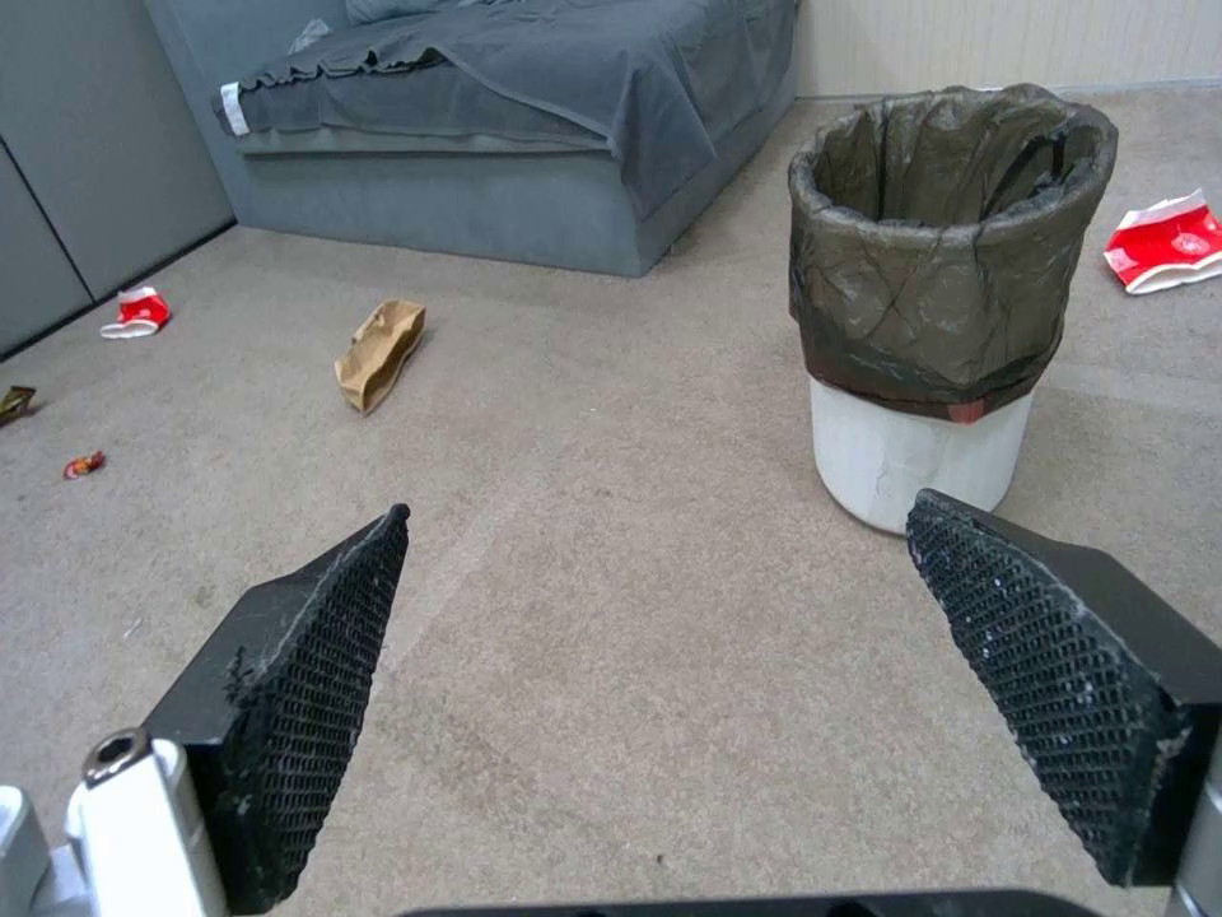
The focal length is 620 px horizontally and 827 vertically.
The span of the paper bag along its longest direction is 189 mm.
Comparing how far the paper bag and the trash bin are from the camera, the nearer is the trash bin.
